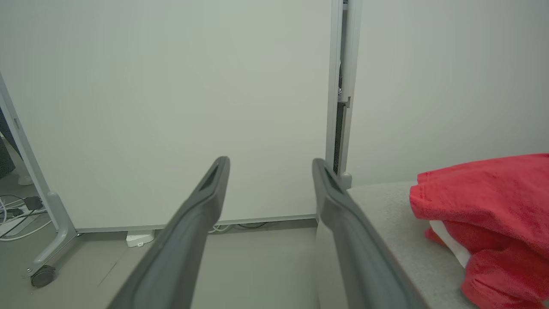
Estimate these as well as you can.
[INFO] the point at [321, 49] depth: 57.6 cm.
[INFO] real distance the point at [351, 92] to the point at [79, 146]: 86.0 cm.
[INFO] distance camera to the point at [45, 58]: 54.3 cm.
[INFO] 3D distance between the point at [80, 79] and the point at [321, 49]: 68.1 cm.
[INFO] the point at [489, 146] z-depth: 71.9 cm.
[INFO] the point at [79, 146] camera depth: 64.0 cm.
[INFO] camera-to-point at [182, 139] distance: 64.9 cm.
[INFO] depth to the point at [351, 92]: 62.7 cm.
